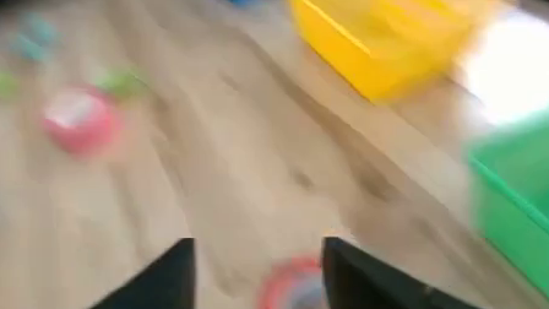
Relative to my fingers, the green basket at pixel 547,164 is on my right.
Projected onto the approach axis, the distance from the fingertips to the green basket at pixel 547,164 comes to 12.0 cm.
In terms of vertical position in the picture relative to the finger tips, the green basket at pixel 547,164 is further up.
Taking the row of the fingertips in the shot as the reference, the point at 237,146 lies above it.
